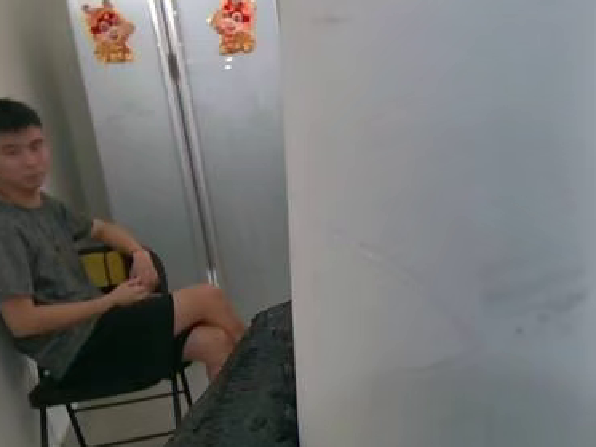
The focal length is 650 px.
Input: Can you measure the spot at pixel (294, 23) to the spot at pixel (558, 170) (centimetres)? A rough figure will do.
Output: 3 centimetres.
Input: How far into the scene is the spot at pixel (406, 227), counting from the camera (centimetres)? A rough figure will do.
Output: 6 centimetres.
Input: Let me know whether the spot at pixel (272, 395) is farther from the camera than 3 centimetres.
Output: Yes.
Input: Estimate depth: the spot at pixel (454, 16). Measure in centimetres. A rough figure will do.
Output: 5 centimetres.
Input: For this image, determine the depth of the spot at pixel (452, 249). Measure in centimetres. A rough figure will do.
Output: 5 centimetres.
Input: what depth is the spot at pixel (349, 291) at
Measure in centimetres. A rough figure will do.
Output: 6 centimetres.
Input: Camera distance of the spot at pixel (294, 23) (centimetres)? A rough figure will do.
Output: 6 centimetres.
